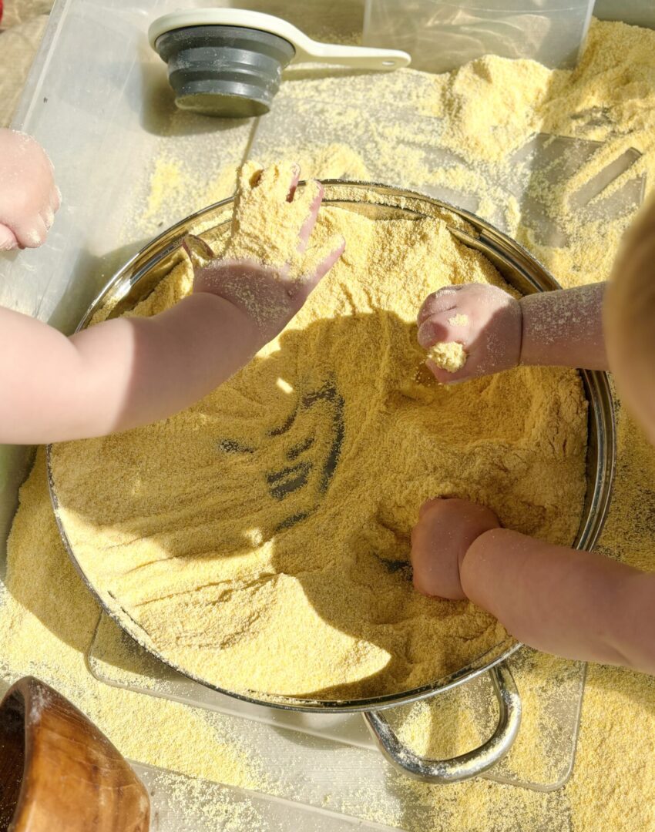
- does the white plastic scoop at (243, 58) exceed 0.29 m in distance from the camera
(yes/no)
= yes
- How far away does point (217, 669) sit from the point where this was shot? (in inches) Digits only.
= 24.4
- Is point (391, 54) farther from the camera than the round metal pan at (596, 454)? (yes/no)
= yes
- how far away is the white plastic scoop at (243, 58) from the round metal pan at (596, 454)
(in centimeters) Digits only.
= 33.4
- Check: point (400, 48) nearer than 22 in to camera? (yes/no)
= no
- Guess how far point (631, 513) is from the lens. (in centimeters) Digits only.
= 68.4
